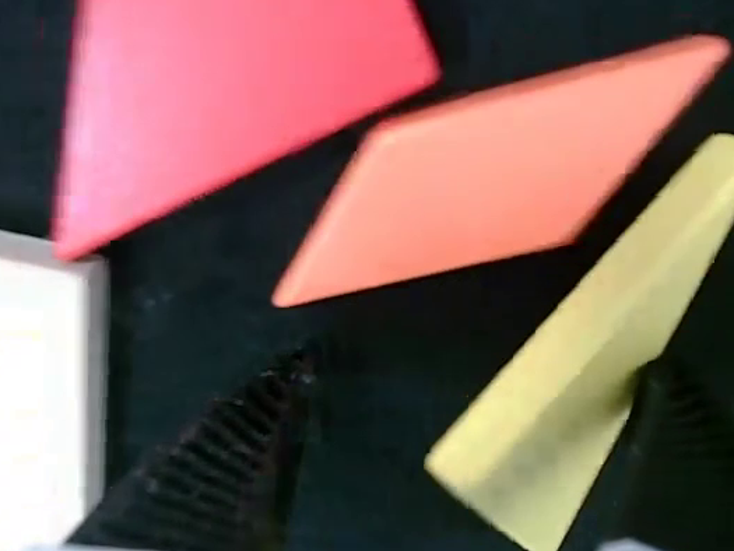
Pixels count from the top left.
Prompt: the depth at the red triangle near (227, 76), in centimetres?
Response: Roughly 9.0 centimetres.

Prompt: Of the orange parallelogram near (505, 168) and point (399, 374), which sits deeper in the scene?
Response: I'd go with point (399, 374).

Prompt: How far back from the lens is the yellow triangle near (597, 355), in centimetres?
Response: About 9.5 centimetres.

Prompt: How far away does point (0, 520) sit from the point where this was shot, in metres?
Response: The camera is 0.144 metres from point (0, 520).

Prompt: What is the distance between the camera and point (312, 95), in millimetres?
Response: Roughly 91 millimetres from the viewpoint.

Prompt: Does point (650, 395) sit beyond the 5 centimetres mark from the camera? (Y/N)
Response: Y.

